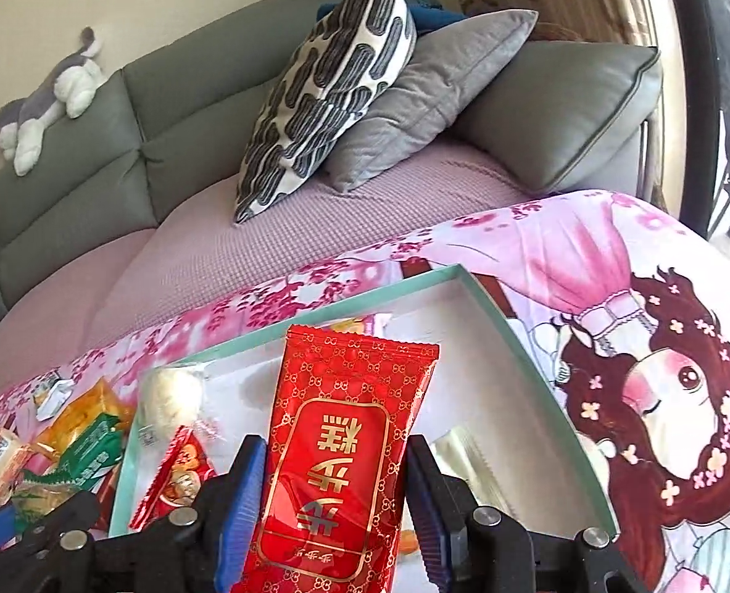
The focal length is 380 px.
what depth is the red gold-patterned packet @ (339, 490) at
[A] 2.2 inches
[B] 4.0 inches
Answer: B
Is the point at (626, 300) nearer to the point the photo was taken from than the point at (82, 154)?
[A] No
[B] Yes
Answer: B
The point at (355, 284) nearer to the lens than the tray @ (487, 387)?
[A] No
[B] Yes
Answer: A
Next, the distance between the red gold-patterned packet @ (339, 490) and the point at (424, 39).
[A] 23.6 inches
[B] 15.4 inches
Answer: A
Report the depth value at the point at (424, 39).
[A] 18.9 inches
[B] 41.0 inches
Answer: A
